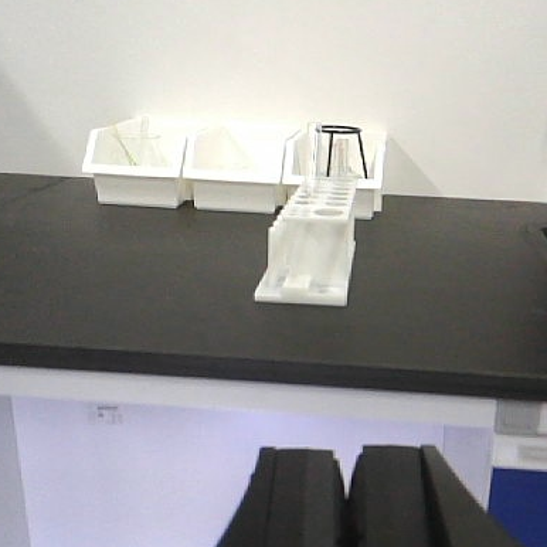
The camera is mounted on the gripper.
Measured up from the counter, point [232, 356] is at 0 cm.
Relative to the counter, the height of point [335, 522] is 20 cm.
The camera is 27 cm above the counter.
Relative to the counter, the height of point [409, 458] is 20 cm.
